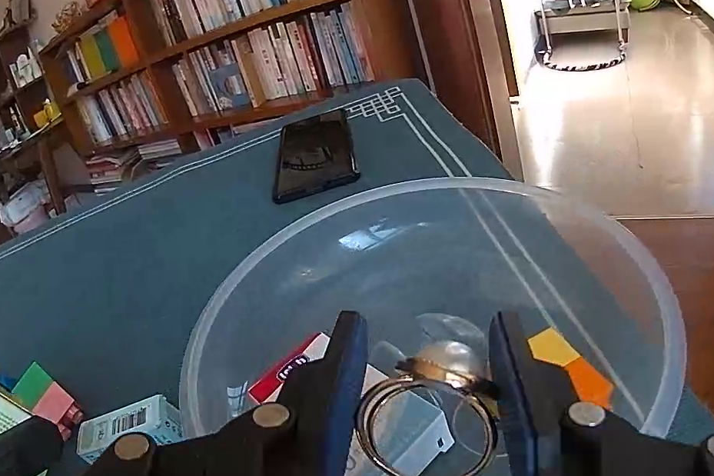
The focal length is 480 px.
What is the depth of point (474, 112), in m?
1.26
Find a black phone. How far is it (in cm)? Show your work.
Location: (317, 160)
Opposite edges: (276, 165), (352, 143)
Apparent size = sqrt((352 - 276)^2 + (165 - 143)^2) = 79 px
Real size ≈ 7.4 cm
Depth = focal length * real size / apparent size = 480 * 7.4 / 79 = 45.0 cm
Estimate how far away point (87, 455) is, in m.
0.18
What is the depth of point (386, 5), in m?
1.04
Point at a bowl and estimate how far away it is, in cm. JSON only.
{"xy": [428, 257], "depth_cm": 27.6}
